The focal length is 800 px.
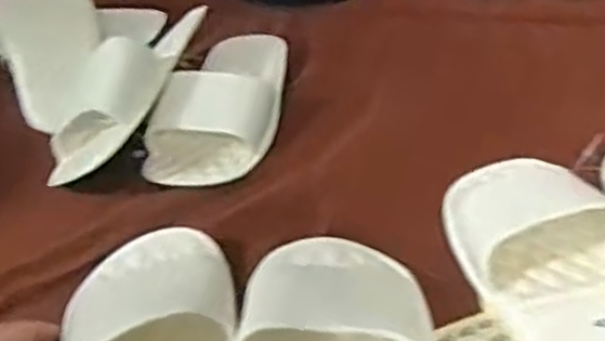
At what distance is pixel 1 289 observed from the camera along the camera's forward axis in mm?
584

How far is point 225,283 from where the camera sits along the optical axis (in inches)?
20.72

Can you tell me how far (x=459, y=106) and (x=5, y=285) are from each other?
1.396 ft

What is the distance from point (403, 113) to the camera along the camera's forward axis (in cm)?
73.6

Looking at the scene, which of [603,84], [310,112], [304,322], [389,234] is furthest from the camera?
[603,84]

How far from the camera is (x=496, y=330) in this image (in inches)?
19.68

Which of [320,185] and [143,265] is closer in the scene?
[143,265]

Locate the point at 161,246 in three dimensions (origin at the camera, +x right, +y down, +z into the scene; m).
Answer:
(-0.101, 0.054, 0.578)

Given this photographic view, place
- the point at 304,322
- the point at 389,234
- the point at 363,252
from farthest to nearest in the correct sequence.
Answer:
the point at 389,234, the point at 363,252, the point at 304,322

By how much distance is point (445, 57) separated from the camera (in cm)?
79.7

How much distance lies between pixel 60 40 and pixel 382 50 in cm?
30.8

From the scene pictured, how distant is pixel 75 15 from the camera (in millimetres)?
758

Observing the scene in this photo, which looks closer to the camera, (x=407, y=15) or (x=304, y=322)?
(x=304, y=322)

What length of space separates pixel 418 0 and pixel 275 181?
1.075 feet

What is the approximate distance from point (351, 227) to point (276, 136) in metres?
0.119

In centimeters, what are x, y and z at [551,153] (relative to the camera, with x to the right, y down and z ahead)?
(22.8, -1.6, 74.0)

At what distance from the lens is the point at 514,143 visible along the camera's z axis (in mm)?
744

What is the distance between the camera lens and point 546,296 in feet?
1.652

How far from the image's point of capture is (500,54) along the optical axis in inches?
31.89

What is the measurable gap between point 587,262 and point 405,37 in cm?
35.7

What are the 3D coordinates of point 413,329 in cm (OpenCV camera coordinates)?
(6.7, 9.6, 48.9)

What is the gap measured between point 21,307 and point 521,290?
13.49 inches
